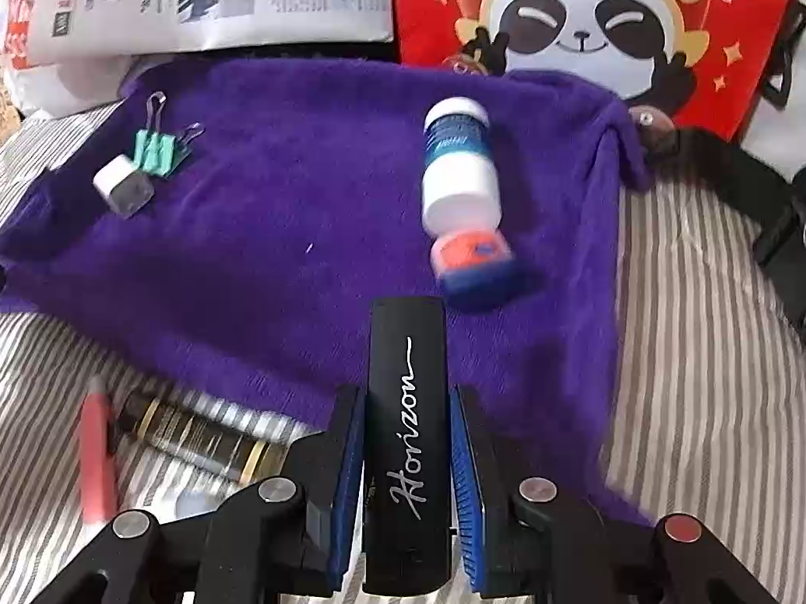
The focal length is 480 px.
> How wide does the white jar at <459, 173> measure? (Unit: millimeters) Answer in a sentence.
The physical width of the white jar at <459, 173> comes out to 32 millimeters.
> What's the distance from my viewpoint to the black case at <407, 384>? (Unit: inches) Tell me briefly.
The black case at <407, 384> sits 5 inches from the camera.
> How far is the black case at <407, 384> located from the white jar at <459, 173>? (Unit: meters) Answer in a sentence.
The actual distance between the black case at <407, 384> and the white jar at <459, 173> is close to 0.12 meters.
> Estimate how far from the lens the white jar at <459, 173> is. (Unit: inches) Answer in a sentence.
In camera coordinates, the white jar at <459, 173> has a depth of 8 inches.
